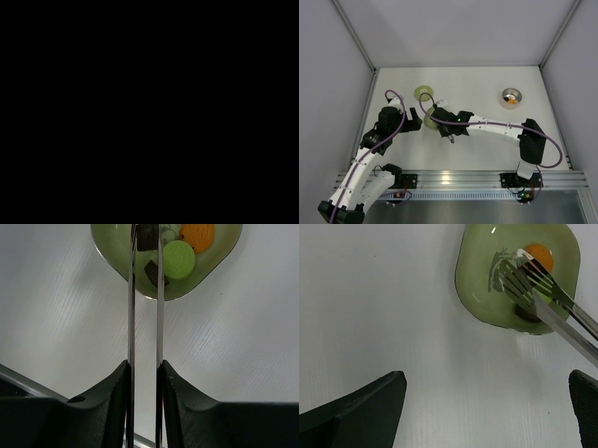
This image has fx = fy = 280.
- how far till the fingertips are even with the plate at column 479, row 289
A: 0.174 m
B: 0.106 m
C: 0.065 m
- A
